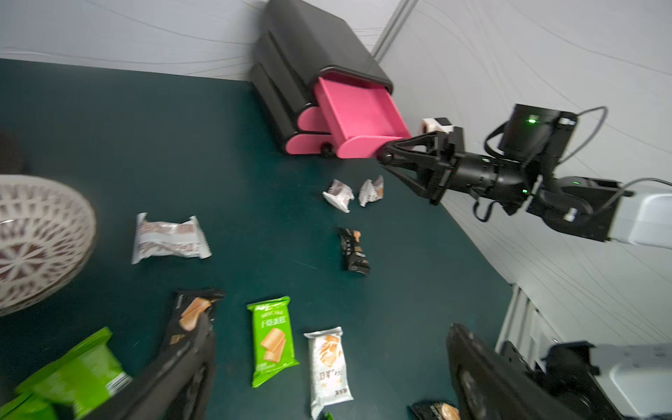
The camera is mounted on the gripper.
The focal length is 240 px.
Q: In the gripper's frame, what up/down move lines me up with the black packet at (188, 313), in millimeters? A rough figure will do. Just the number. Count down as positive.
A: 118
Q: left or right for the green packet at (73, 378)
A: left
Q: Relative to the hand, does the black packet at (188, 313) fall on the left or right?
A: left
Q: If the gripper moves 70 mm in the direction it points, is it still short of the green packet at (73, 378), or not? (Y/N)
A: N
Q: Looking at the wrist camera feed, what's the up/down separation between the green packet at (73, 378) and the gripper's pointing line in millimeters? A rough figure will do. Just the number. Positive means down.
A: 102
